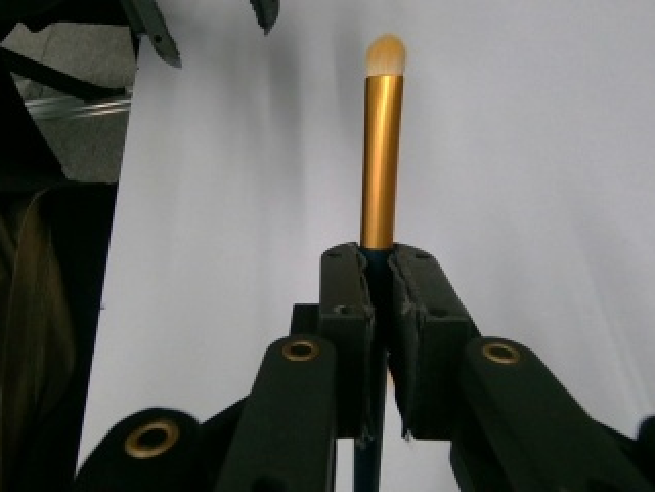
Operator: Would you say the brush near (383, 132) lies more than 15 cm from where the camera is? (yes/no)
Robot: No.
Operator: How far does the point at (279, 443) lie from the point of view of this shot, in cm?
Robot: Somewhere near 5.2 cm.
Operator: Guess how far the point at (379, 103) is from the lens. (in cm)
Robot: Maybe 9.0 cm.
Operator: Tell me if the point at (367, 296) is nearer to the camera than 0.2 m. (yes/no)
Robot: Yes.
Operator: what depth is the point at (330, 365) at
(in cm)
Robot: That's 6.7 cm.
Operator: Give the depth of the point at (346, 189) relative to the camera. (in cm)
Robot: It's about 28.0 cm away.
